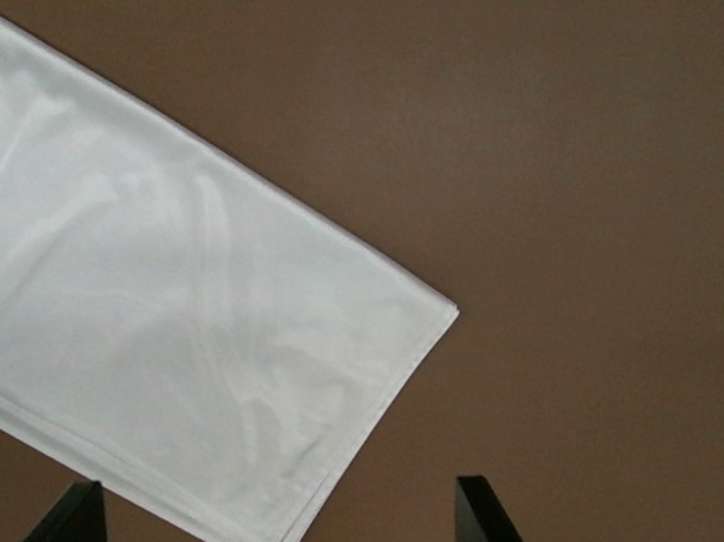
Need depth of the spot at (6, 519) from the camera. Give it in cm. Round it. Reply in plain English.
Estimated at 60cm.
Camera distance of the spot at (521, 100) in cm? Round it. Reply in plain English.
Roughly 59cm.
Tell me the distance from the camera to the spot at (192, 123). Give it in cm. Round it. Reply in plain English.
Its depth is about 56cm.
Depth to the spot at (690, 34), please. Give it in cm. Round it. Reply in plain English.
About 59cm.
Not the pixel distance, the real one: how far is the spot at (521, 100) from the spot at (564, 23) in cm? Round it. Reply in plain English.
It's about 8cm.
